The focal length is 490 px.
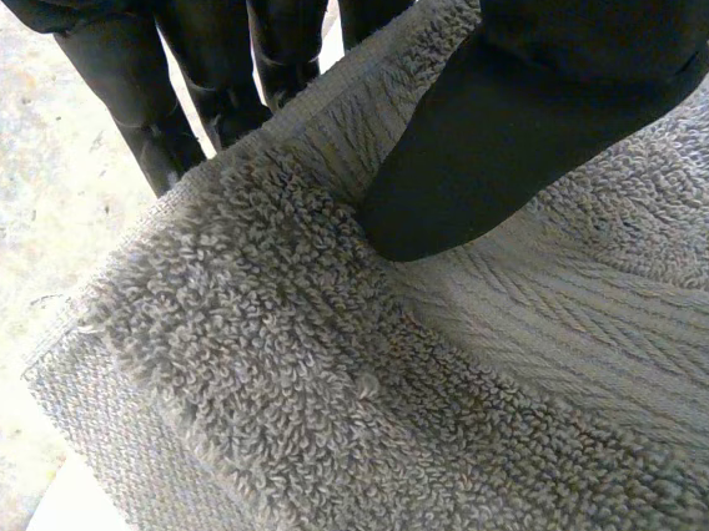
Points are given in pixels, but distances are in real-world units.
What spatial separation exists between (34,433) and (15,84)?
13.77 inches

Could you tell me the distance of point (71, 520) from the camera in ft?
1.40

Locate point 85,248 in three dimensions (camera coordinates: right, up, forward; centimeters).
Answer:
(-28.1, 1.8, 51.1)

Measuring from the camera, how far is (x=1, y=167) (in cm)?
46.7

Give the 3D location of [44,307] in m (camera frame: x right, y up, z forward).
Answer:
(-0.316, -0.043, 0.497)

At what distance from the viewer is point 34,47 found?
472mm

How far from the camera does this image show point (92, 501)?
1.354 ft

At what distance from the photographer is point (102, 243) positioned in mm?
520

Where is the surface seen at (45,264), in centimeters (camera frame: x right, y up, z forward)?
(-31.3, 0.1, 49.4)

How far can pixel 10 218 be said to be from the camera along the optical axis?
1.556ft

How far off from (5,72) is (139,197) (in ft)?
0.52

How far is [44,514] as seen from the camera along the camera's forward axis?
483mm

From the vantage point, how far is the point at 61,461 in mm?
519

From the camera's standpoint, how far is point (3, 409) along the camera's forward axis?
0.49m
